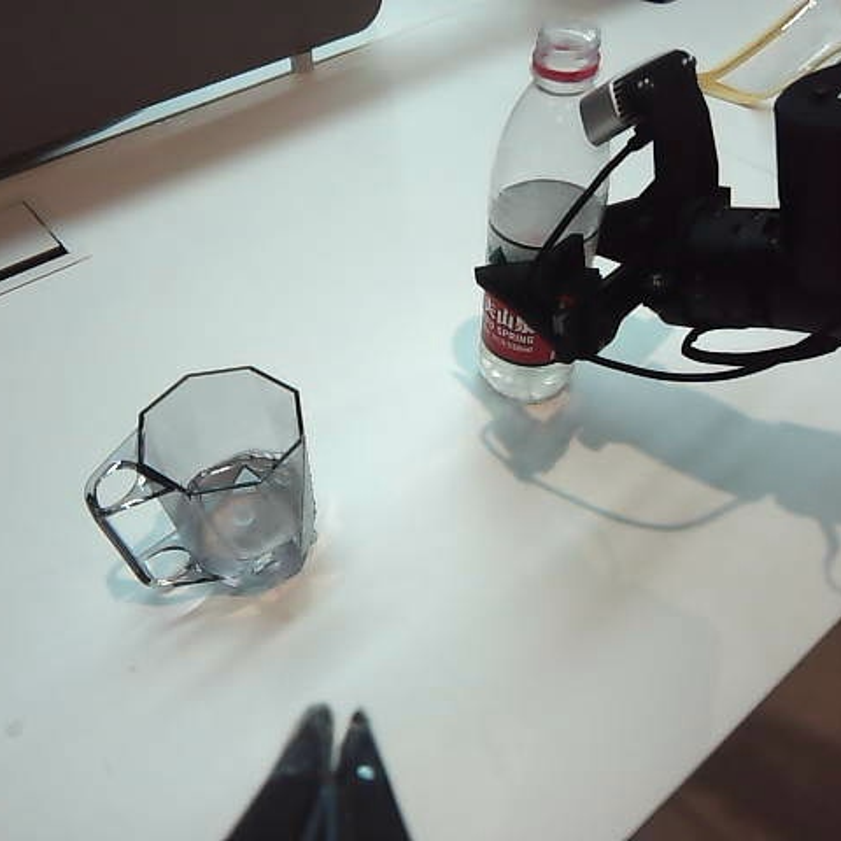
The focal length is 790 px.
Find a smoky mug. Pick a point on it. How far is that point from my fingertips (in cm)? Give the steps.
Where the fingertips would meet: pixel (338, 741), depth ~ 9.5 cm
Smoky mug: pixel (230, 463), depth ~ 44.8 cm
Forward = object depth - fingertip depth = 44.8 - 9.5 = 35.3 cm
Right of the fingertips ~ -9.5 cm
Down from the fingertips ~ -1.5 cm
Total distance = sqrt(forward**2 + right**2 + down**2) = sqrt(35.3**2 + (-9.5)**2 + (-1.5)**2) = 36.6 cm
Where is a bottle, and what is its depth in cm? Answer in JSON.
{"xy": [533, 195], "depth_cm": 41.1}
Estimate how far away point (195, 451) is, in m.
0.426
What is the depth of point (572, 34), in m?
0.374
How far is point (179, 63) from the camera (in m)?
0.731
